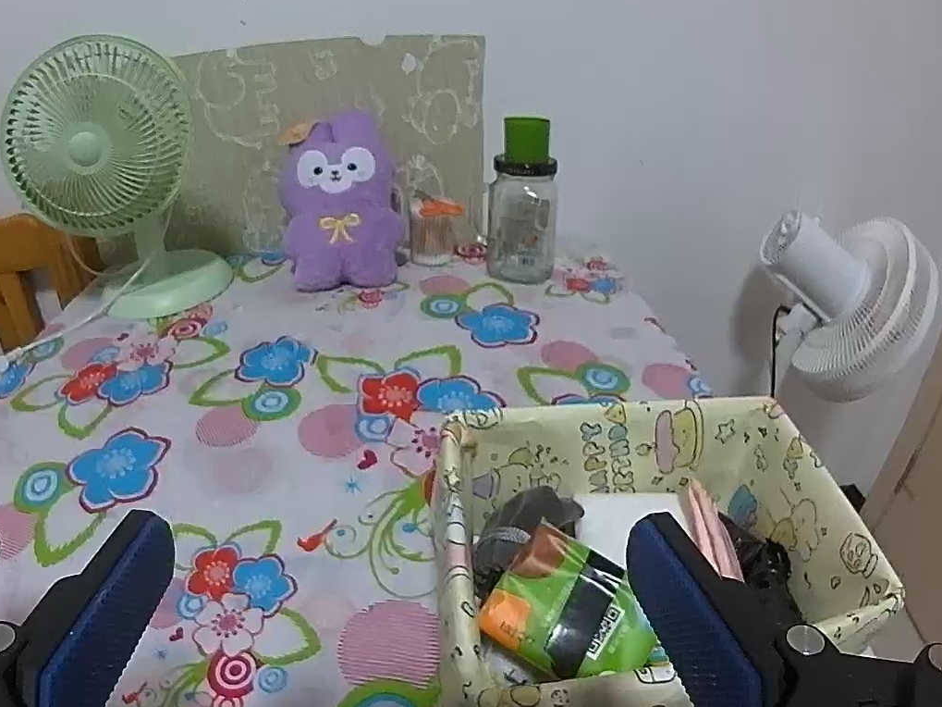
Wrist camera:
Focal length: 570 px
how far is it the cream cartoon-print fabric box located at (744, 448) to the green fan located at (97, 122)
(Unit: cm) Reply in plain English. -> From the cream cartoon-print fabric box located at (744, 448) to the green fan located at (97, 122) it is 58.8 cm.
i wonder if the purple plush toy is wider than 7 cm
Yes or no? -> Yes.
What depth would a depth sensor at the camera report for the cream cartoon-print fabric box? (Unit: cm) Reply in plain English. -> From where the picture was taken, the cream cartoon-print fabric box is about 28.8 cm away.
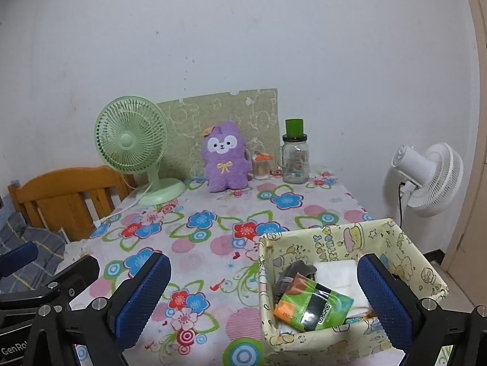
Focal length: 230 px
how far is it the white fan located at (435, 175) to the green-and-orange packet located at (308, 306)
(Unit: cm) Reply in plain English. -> From the white fan located at (435, 175) to the green-and-orange packet located at (308, 306) it is 69.8 cm.
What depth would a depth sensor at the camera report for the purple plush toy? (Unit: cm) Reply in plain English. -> From where the picture was taken, the purple plush toy is about 64.3 cm away.
